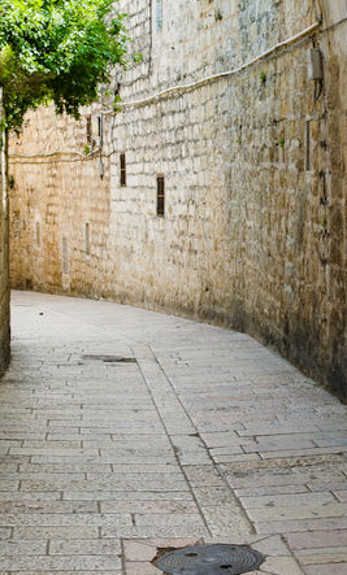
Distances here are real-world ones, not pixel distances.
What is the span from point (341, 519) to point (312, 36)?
489cm

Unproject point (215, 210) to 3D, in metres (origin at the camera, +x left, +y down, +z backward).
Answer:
(-0.54, -1.00, -13.45)

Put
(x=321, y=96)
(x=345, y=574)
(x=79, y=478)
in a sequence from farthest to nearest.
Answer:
1. (x=321, y=96)
2. (x=79, y=478)
3. (x=345, y=574)

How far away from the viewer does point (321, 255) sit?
27.7 ft

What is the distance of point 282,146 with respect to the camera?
32.7 ft

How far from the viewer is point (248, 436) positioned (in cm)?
662

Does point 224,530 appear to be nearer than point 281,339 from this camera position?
Yes

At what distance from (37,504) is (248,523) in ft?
3.45

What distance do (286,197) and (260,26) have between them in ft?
7.16

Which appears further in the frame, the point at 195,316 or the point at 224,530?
the point at 195,316

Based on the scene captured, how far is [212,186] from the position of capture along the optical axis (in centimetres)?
1355

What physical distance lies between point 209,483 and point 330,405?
7.63ft

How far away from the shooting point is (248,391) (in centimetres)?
823

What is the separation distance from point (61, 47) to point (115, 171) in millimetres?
7329

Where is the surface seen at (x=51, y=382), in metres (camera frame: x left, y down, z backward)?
(1.04, 0.80, -8.81)

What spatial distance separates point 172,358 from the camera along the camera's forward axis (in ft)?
33.5

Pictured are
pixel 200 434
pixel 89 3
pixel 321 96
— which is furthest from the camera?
pixel 89 3

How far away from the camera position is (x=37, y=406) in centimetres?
763

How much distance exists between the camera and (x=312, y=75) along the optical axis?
8282mm

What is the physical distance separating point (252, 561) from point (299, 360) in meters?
4.99

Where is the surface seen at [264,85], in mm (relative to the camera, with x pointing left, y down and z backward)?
(-950, -2113, -10723)

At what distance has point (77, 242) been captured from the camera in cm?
2240

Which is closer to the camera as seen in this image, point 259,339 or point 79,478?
point 79,478
